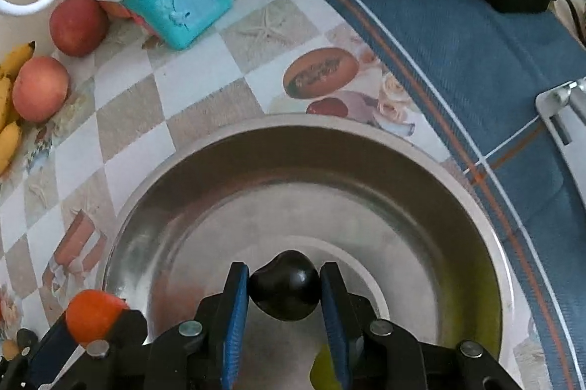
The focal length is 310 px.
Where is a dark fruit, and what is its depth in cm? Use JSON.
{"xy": [285, 287], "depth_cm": 10.9}
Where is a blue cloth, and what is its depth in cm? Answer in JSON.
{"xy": [456, 50], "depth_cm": 17.6}
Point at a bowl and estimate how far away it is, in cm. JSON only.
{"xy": [471, 210], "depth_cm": 12.3}
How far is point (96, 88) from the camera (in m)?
0.25
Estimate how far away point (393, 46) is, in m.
0.19
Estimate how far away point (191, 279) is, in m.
0.18
